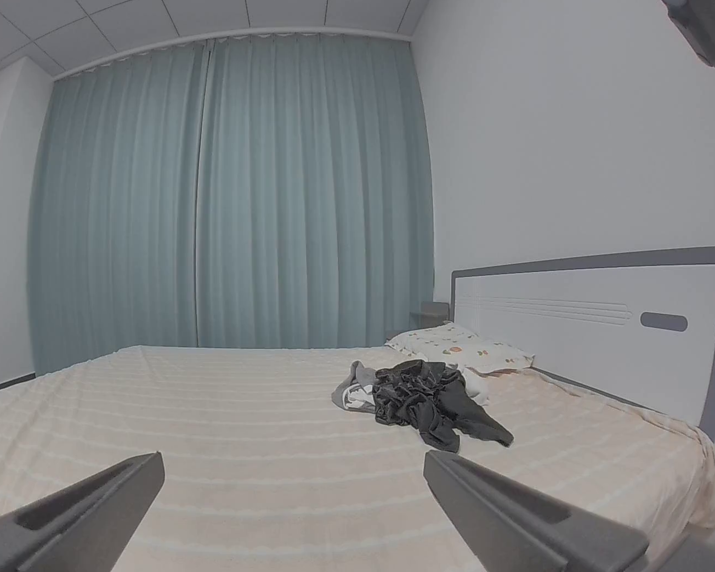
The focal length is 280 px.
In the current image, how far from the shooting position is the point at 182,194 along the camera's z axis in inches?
68.03

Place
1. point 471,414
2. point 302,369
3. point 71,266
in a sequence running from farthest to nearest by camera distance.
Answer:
point 71,266
point 302,369
point 471,414

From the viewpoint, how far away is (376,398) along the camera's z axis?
691 millimetres

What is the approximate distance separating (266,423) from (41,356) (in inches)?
98.96

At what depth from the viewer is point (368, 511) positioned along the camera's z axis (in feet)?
1.161

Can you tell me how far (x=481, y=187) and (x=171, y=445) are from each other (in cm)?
176.5

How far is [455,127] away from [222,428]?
6.689ft

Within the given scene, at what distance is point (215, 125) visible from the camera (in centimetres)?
178.8

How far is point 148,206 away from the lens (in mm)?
1666

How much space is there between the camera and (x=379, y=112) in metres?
2.071

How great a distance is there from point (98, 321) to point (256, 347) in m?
1.270

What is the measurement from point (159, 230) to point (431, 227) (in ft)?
6.452

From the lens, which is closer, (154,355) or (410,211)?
(154,355)

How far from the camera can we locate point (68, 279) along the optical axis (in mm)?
1494

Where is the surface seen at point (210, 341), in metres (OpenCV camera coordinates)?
(-1.002, 0.375, 1.758)

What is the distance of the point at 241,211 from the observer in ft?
5.988

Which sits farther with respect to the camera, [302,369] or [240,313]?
[240,313]

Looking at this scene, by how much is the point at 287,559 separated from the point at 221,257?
1842 mm

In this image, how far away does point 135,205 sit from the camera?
5.388 ft

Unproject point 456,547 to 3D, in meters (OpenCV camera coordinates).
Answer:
(0.152, 0.332, 0.284)

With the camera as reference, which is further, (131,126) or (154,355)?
(131,126)

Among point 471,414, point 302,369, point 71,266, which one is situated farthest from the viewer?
point 71,266

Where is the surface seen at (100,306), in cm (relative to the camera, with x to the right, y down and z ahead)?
(-188.3, 11.1, 156.2)
